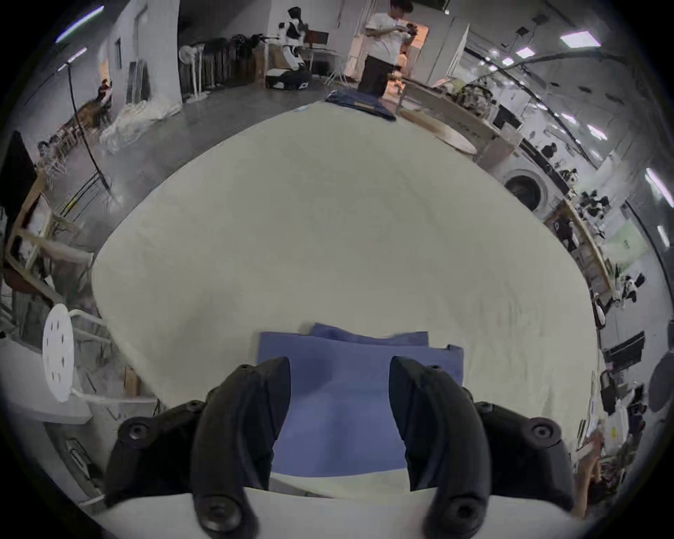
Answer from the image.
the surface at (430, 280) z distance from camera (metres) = 0.305
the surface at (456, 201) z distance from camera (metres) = 0.449
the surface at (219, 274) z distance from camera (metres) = 0.234
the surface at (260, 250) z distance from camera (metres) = 0.263
